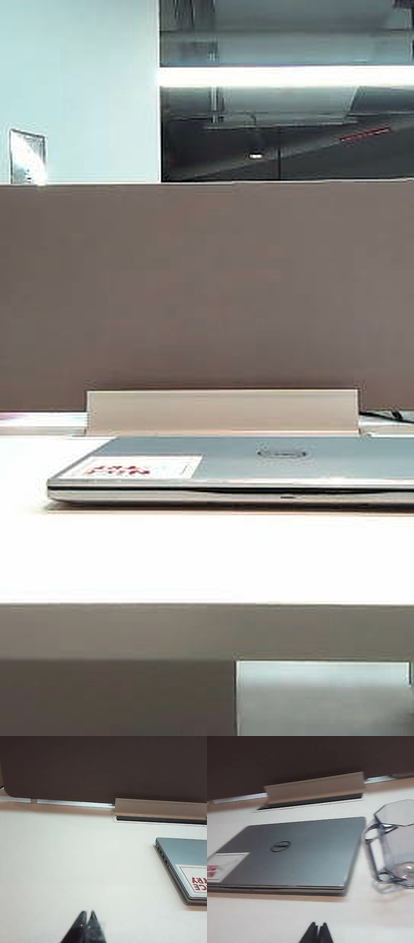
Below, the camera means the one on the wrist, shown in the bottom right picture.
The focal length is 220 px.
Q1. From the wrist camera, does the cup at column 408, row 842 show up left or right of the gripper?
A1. right

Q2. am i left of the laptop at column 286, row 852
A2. no

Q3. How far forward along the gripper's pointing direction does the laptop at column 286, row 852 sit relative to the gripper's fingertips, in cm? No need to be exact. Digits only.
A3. 29

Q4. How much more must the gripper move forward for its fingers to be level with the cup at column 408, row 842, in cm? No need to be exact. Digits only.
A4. 17

